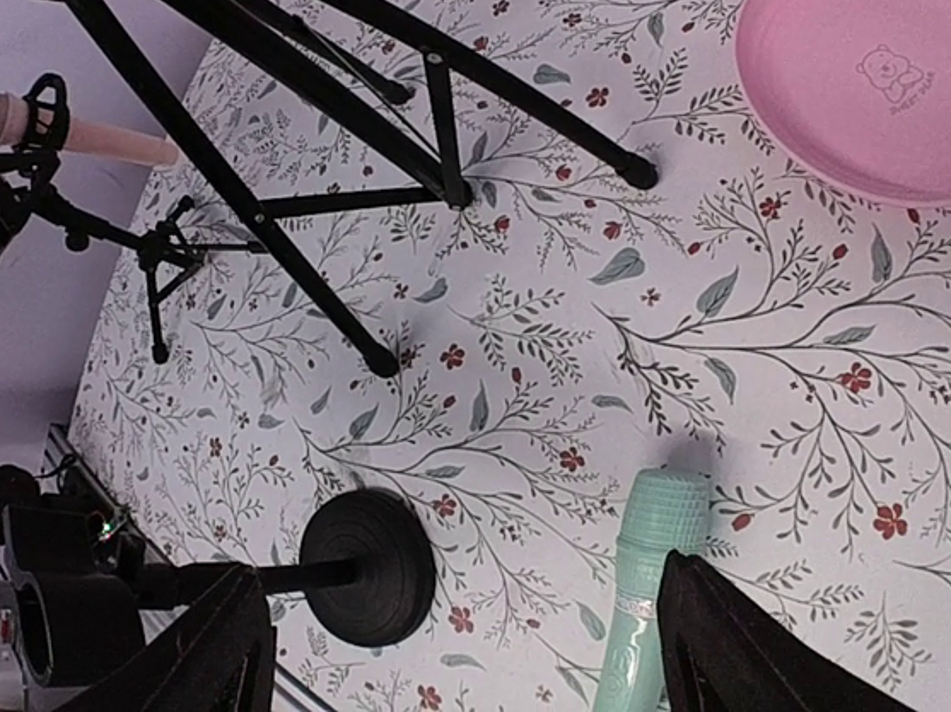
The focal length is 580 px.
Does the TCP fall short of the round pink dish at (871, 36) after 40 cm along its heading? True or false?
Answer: false
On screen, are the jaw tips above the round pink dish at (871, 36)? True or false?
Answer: False.
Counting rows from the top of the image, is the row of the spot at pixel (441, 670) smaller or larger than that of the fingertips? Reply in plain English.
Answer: The row number is larger for the spot at pixel (441, 670).
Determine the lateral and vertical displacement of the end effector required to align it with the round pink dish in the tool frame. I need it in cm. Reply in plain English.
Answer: Move 25.6 cm right and 11.8 cm up to align with the round pink dish.
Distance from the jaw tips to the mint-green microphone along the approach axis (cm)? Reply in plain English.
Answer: It's 11.3 cm.
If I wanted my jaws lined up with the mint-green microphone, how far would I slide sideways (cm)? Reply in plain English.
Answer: Estimate: 9.4 cm right.
